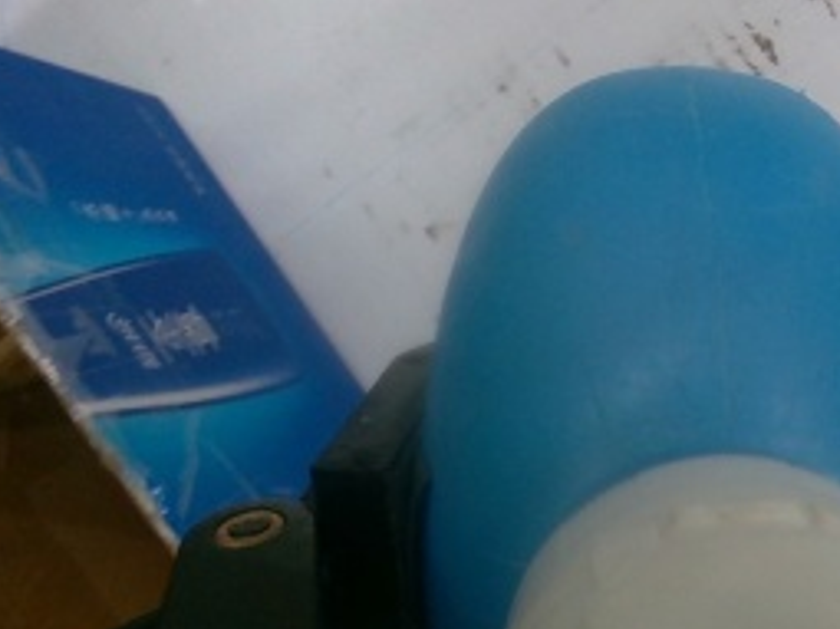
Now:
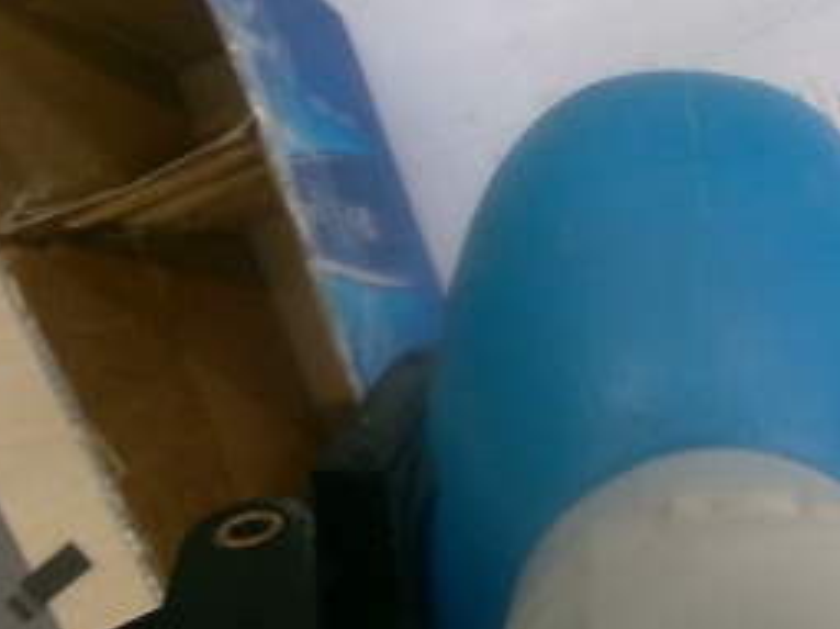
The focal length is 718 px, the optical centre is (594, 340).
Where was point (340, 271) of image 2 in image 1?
[135, 405]
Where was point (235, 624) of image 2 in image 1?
on the gripper
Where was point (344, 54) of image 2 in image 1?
[161, 140]
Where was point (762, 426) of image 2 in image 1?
moved
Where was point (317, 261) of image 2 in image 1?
[84, 407]
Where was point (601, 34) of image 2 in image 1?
[442, 41]
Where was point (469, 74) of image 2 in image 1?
[312, 124]
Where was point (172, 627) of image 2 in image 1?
on the gripper
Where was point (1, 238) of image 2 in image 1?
out of view
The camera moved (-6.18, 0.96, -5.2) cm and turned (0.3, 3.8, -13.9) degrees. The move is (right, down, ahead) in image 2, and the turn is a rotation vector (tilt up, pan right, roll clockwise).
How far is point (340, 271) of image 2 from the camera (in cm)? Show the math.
Same point in image 1: (135, 405)
Lens distortion: small
Corrected for the turn = (135, 405) rotated by (-0.3, -3.8, 13.9) degrees = (62, 288)
Shift in x = 62 − 340 = -278 px
Pixels from centre = 62 − 594 = -532 px
Depth = (focal length × move right − pixels from centre × move ahead) / shift = (718 × (-6.18) − (-532) × (-5.2)) / (-278) = (-4437.24 − 2766.4) / (-278) = -7203.64 / (-278) = 25.9 cm
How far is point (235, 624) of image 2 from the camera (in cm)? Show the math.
Same point in image 1: it moves with the camera, so can't triangulate
Depth ≈ 6.0 cm
